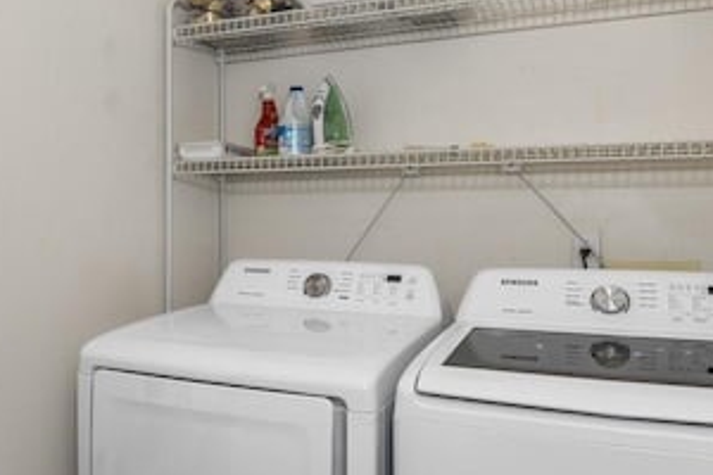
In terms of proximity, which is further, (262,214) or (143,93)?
(262,214)

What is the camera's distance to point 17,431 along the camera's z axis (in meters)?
1.46

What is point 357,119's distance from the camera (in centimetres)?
220

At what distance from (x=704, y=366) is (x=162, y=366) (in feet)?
3.32

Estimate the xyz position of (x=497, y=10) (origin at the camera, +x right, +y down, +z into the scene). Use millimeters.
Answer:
(389, -649, 1988)

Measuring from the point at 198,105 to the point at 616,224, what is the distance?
132 cm

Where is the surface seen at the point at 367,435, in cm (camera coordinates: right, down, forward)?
(1, 35, 122)

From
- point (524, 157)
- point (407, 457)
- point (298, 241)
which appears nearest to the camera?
point (407, 457)

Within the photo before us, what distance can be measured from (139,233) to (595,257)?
1281 mm

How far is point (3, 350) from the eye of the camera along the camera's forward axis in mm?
1409

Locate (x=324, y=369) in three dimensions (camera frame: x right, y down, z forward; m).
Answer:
(-0.07, 0.24, 1.27)

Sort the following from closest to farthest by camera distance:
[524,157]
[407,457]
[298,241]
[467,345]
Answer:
1. [407,457]
2. [467,345]
3. [524,157]
4. [298,241]

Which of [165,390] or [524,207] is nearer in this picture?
[165,390]

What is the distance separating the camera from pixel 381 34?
2.14 metres

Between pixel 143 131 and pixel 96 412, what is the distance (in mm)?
848

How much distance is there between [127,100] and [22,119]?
409mm

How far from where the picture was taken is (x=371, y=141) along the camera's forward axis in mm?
2192

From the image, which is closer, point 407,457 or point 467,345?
point 407,457

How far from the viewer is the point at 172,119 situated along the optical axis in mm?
2005

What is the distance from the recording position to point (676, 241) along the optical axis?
195cm

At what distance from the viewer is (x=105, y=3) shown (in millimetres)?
1726

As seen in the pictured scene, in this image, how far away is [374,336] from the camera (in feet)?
5.03

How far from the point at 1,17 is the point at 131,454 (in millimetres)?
979
